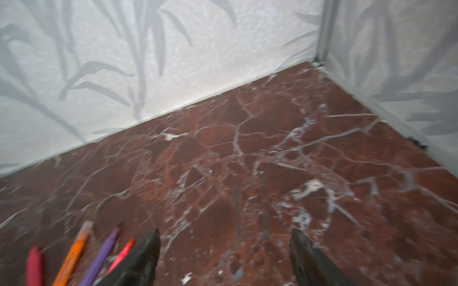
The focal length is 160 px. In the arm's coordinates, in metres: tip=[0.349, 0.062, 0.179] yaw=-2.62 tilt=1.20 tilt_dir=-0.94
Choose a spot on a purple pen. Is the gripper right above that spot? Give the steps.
Purple pen: pixel (108, 244)
Where the gripper would land: (256, 269)
Error right in the picture ≈ -0.250 m
Error up in the picture ≈ 0.040 m
Picture right, in the arm's axes = (cos(yaw), sin(yaw)) = (cos(-2.62), sin(-2.62)) = (-0.867, -0.498)
Picture up, in the arm's axes = (-sin(yaw), cos(yaw)) = (0.498, -0.867)
Move = error right * picture right + error up * picture up = -0.250 * (-0.867, -0.498) + 0.040 * (0.498, -0.867) = (0.237, 0.090) m
New position = tip + move = (0.349, 0.062) + (0.237, 0.090) = (0.586, 0.152) m
Distance to move = sqrt(0.237^2 + 0.090^2) = 0.254 m
Lined up (within 0.02 m)? 0.254 >= 0.02, so no
